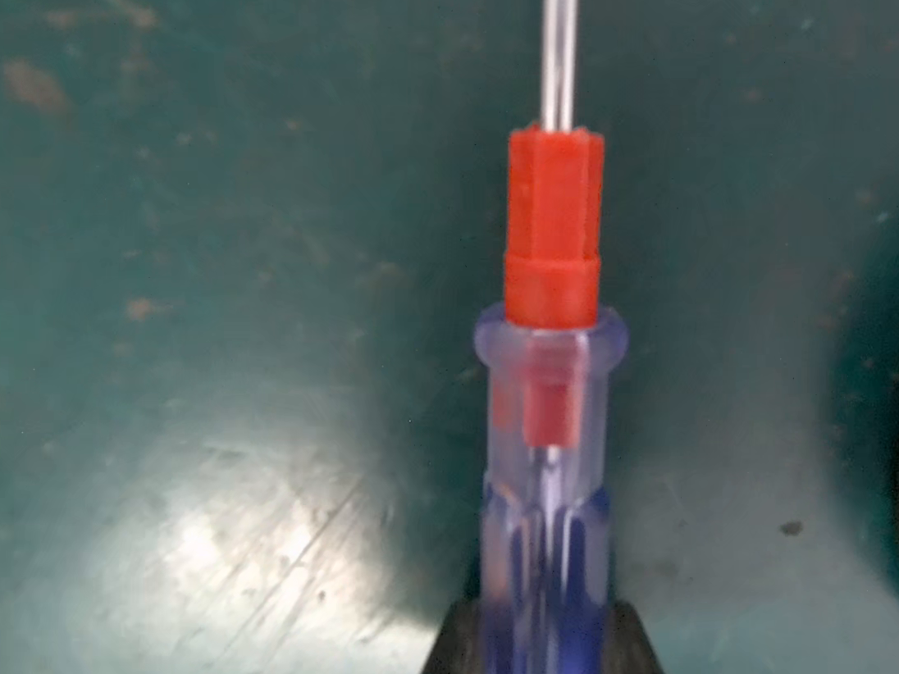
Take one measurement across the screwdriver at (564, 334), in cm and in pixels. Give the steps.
Physical span ≈ 2.1 cm
Opposite edges: (474, 334), (627, 334)
Apparent span = 627 - 474 = 153 px
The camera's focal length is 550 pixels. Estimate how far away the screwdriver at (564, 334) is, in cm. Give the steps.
Depth = focal length × physical span / apparent span = 550 × 2.1 / 153 = 7.5 cm
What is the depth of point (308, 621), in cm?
10.0
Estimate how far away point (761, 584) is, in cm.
10.7
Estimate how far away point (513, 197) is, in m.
0.07
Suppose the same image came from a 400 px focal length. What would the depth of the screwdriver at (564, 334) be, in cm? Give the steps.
Depth = focal length × physical span / apparent span = 400 × 2.1 / 153 = 5.5 cm
